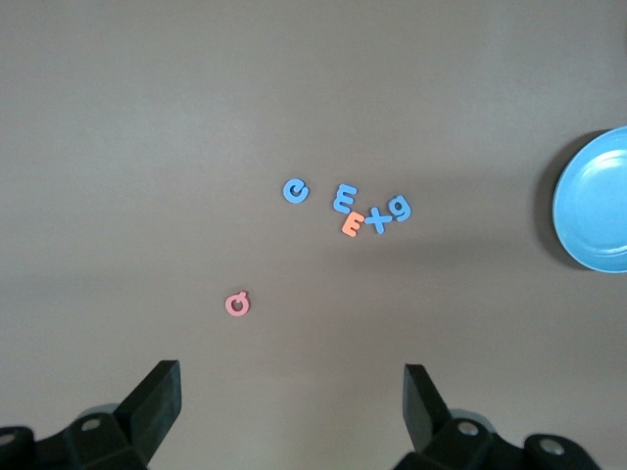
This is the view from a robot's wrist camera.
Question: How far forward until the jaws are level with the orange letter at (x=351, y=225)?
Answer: 36.3 centimetres.

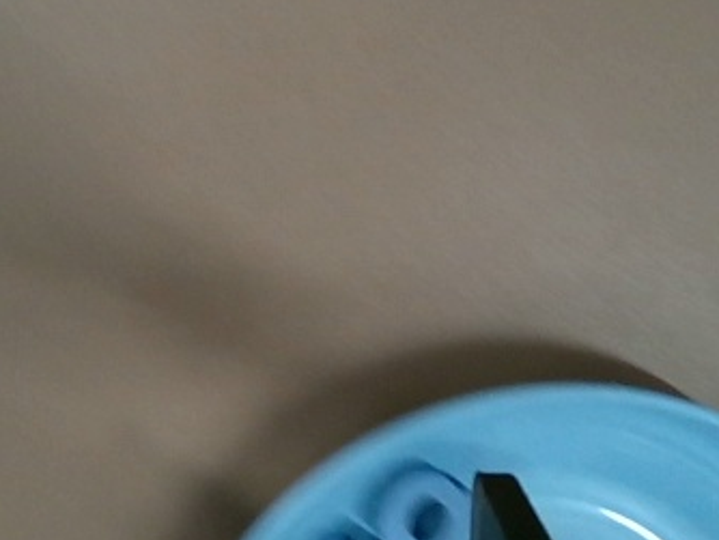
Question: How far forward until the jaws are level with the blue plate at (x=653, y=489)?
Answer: 5.7 centimetres.

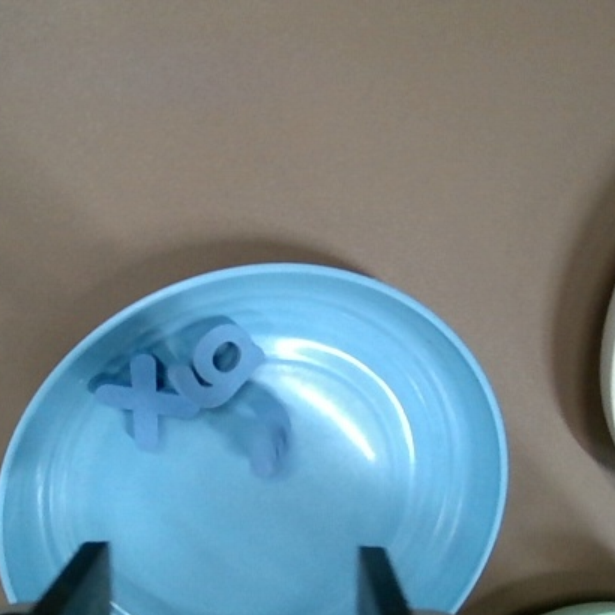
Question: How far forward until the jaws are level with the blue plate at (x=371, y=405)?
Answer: 7.6 centimetres.

